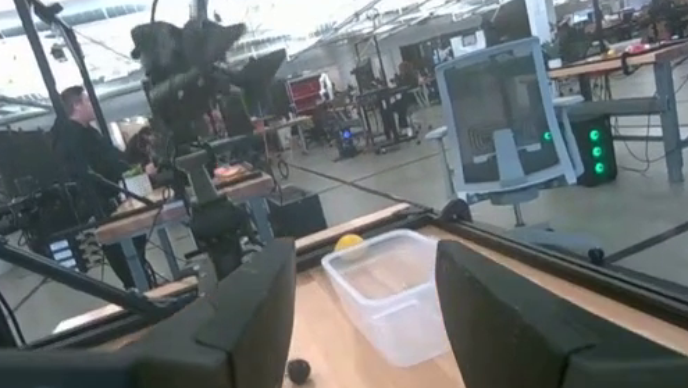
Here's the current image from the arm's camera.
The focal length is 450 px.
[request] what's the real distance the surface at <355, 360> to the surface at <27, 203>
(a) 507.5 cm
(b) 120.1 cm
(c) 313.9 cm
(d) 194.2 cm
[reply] d
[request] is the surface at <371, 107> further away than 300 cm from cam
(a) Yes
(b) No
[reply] a
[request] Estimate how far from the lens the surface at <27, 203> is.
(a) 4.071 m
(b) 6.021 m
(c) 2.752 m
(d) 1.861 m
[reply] d
